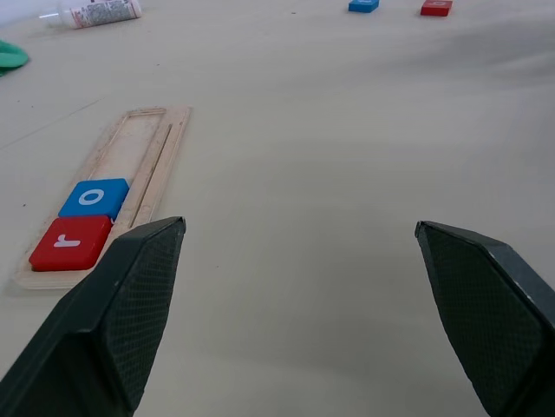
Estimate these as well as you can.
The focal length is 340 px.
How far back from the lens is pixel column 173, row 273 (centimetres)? 9.1 cm
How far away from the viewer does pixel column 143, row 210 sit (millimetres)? 204 mm
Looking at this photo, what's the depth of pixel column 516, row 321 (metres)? 0.062 m
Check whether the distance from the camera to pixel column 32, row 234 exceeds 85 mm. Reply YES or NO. YES
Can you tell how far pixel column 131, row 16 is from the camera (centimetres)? 54.4 cm
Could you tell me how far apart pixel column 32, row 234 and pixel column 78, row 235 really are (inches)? 1.6 in
